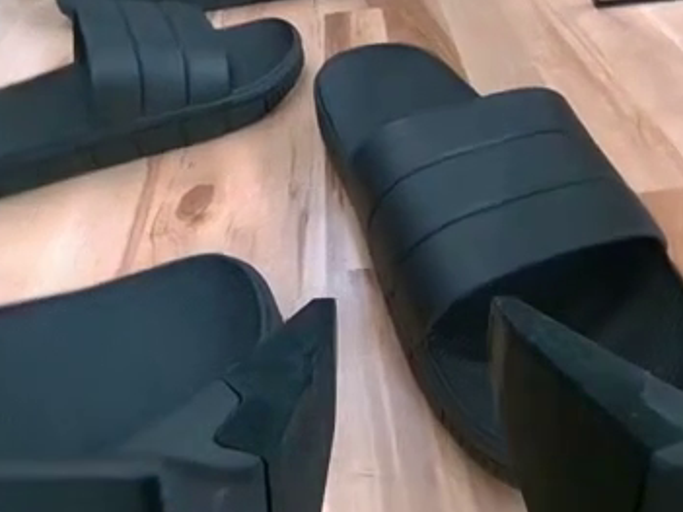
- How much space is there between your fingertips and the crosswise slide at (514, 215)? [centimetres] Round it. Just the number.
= 10
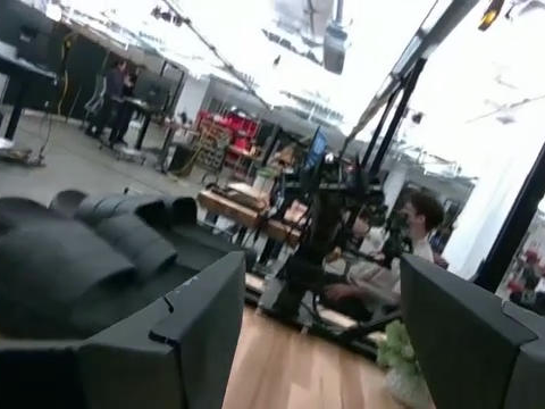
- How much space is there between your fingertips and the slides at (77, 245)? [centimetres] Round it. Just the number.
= 24
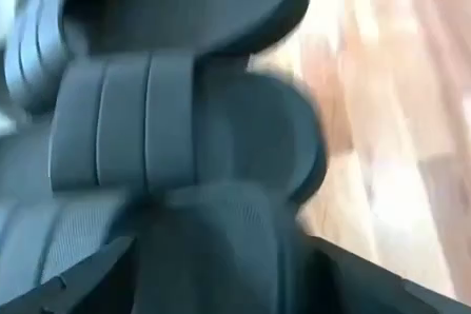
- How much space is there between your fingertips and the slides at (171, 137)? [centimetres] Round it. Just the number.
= 6
